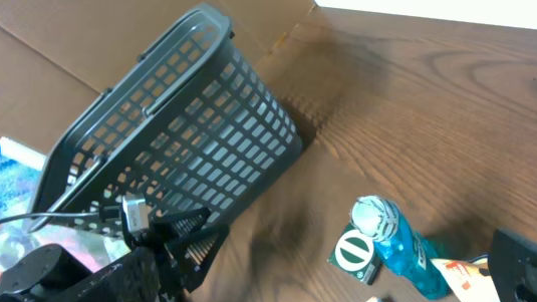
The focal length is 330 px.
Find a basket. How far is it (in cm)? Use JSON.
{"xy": [183, 138], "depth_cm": 49.4}
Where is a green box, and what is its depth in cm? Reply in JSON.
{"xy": [354, 258], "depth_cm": 43.4}
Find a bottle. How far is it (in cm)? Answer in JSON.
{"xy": [407, 252], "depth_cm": 29.8}
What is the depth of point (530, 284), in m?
0.07
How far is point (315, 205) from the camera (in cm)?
55.5
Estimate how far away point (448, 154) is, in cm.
47.0
